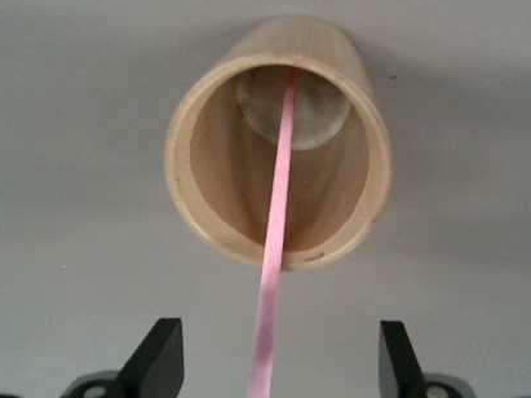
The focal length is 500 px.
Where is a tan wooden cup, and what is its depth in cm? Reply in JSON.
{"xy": [220, 146], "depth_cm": 22.7}
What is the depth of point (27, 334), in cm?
36.9
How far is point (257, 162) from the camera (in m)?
0.26
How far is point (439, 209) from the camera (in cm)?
32.0
